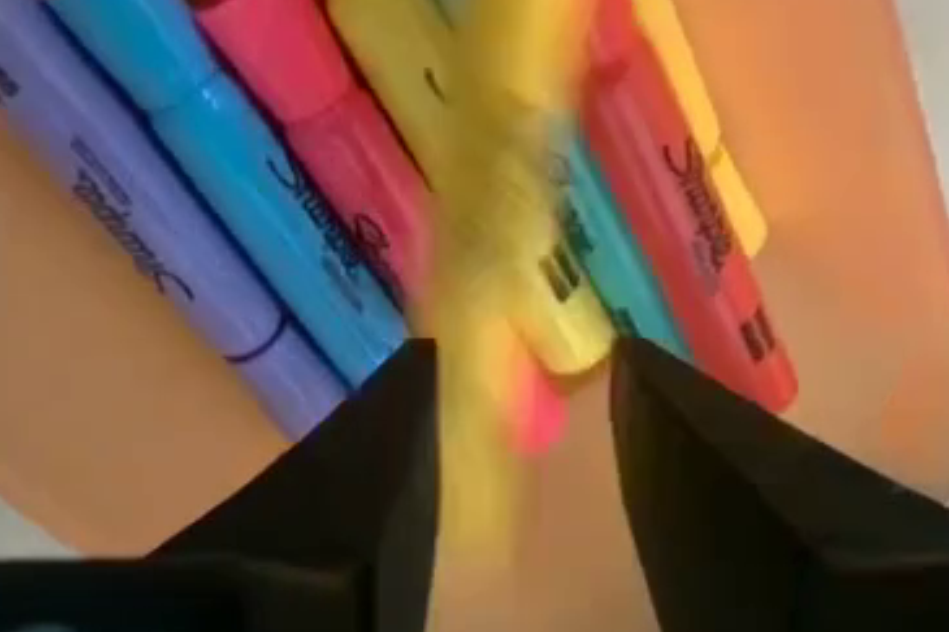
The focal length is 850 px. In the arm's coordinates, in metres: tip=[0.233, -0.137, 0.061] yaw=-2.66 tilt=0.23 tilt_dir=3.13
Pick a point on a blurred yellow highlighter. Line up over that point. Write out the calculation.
Blurred yellow highlighter: at (505, 115)
Where the gripper would land: (440, 175)
Gap right in the picture ≈ 0.004 m
Gap up in the picture ≈ 0.024 m
Picture right, in the arm's axes = (cos(yaw), sin(yaw)) = (cos(-2.66), sin(-2.66)) = (-0.886, -0.463)
Picture up, in the arm's axes = (-sin(yaw), cos(yaw)) = (0.463, -0.886)
Move = gap right × picture right + gap up × picture up = 0.004 × (-0.886, -0.463) + 0.024 × (0.463, -0.886) = (0.008, -0.023) m
Goal = tip + move = (0.233, -0.137) + (0.008, -0.023) = (0.241, -0.160) m
Length of the move = √(0.008² + (-0.023)²) = 0.024 m
Lined up before moving (within 0.02 m)? 0.024 ≥ 0.02, so no
